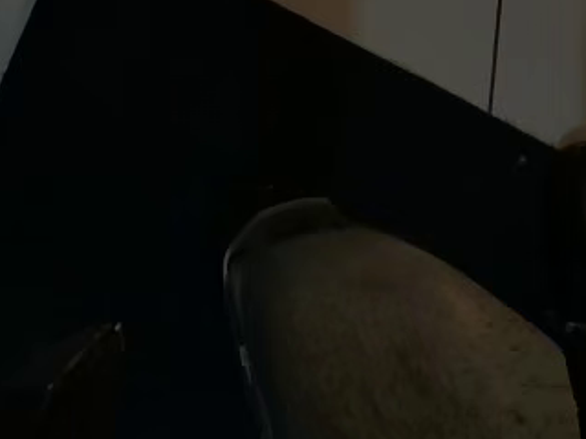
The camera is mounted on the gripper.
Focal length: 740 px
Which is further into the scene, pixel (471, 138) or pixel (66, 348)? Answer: pixel (471, 138)
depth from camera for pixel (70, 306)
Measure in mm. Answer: roughly 610 millimetres
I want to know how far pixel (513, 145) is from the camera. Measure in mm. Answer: roughly 652 millimetres
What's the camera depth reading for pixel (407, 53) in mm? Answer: roughly 629 millimetres
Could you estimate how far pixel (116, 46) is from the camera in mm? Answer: roughly 595 millimetres
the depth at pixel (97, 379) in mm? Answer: roughly 95 millimetres
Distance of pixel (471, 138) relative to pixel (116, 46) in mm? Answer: roughly 309 millimetres
